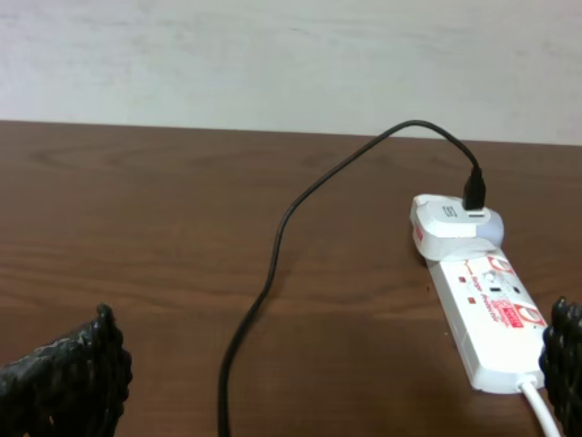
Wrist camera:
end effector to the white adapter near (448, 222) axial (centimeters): 23.9
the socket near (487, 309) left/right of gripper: right
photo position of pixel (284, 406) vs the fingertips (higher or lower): lower
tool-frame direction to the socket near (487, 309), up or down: down
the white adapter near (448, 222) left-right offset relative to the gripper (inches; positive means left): -3.8
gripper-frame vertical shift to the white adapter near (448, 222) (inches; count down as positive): 3.6
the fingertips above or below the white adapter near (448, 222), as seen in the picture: below
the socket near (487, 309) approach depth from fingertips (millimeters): 163
